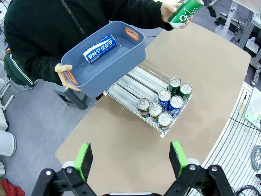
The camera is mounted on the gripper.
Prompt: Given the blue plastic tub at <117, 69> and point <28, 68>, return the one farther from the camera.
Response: Point <28, 68>.

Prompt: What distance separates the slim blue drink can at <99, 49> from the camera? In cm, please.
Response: Around 52.3 cm.

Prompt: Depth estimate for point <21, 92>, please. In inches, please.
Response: Around 82.8 in.

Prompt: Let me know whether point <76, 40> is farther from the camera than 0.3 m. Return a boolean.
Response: True

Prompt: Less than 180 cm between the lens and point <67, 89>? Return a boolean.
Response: True

